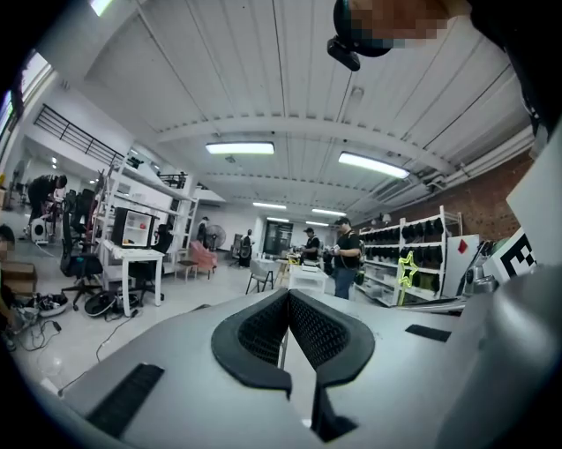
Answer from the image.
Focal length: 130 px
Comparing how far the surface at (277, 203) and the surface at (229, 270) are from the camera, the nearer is the surface at (229, 270).
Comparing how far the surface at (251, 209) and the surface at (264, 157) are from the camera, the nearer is the surface at (264, 157).
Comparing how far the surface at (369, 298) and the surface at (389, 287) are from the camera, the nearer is the surface at (389, 287).
